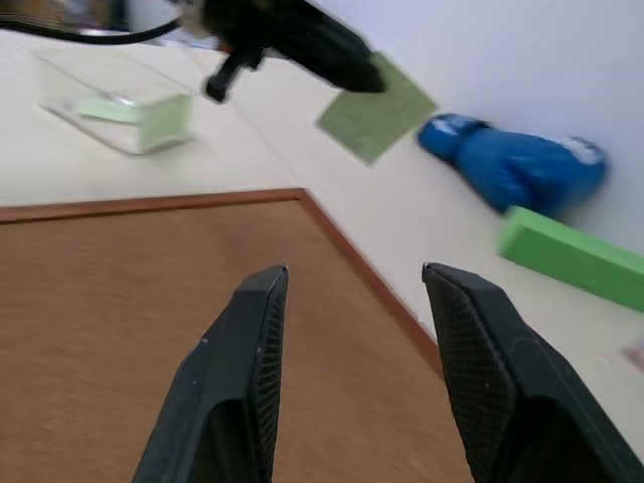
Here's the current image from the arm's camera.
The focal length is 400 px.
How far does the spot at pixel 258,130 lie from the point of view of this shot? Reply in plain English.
Roughly 0.545 meters from the viewpoint.

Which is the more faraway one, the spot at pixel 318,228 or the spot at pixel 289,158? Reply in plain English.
The spot at pixel 289,158 is farther.

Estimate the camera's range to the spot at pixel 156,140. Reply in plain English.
Somewhere near 0.439 meters.

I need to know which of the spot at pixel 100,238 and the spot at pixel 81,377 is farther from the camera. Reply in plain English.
The spot at pixel 100,238 lies farther out.

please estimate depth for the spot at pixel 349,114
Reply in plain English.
0.274 meters, roughly.

